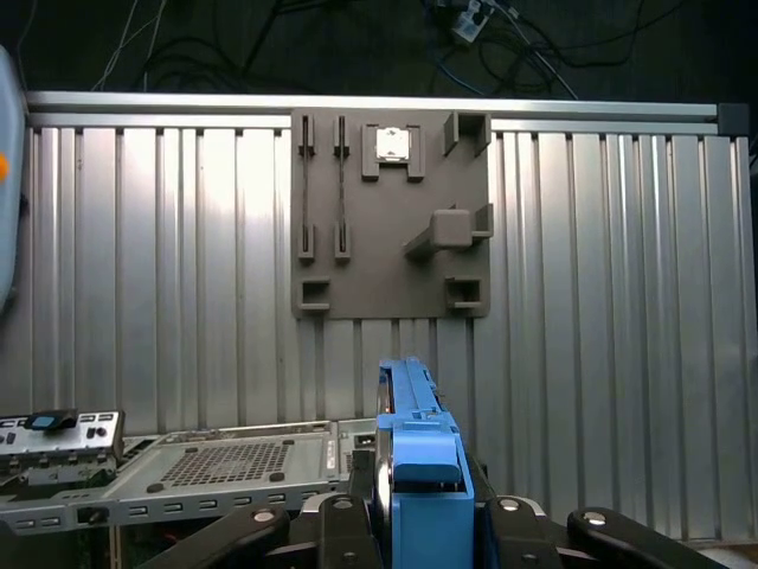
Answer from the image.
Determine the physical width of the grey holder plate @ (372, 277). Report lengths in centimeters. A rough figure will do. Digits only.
20

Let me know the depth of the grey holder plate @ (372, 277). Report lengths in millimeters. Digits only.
483

